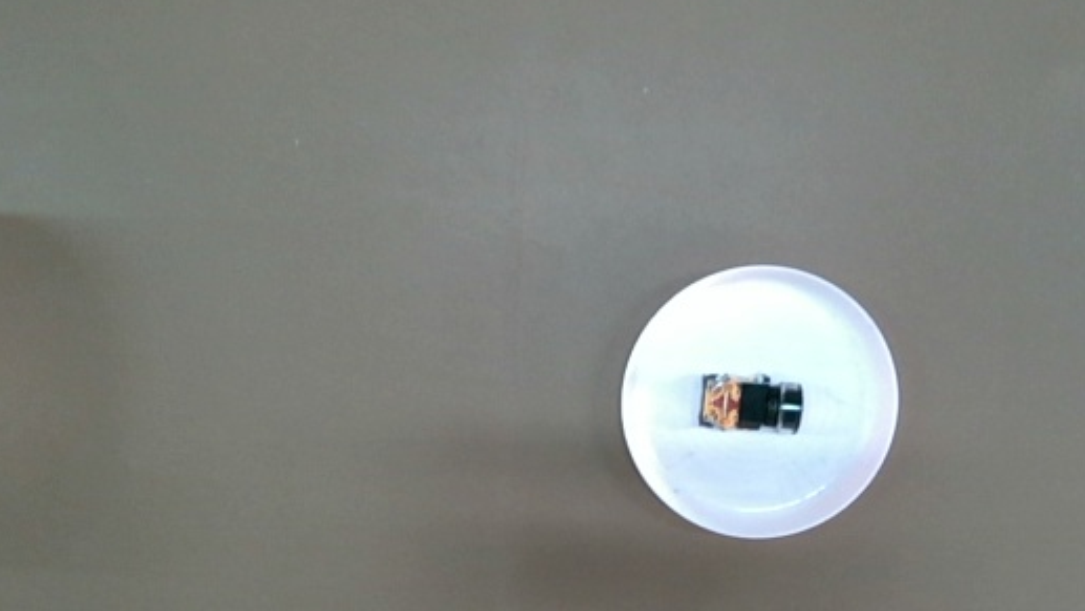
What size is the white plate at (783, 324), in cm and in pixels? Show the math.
Actual size ≈ 18.6 cm
Edge pixels: (622, 402), (897, 402)
Size in pixels = 897 - 622 = 275 px
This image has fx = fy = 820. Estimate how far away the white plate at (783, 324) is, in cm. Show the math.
Depth = focal length × actual size / size in pixels = 820 × 18.6 / 275 = 55.5 cm
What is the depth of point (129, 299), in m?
0.575
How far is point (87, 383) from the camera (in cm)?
58.2
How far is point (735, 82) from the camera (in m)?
0.543
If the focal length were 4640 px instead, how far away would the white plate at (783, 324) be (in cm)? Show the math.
Depth = focal length × actual size / size in pixels = 4640 × 18.6 / 275 = 313.8 cm
